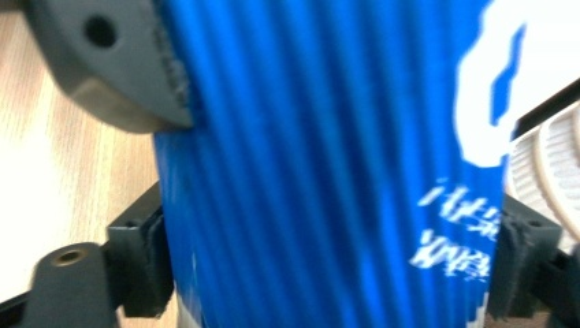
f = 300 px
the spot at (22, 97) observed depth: 15.3cm
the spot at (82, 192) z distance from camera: 13.9cm
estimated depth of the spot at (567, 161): 10.1cm
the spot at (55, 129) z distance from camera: 15.0cm
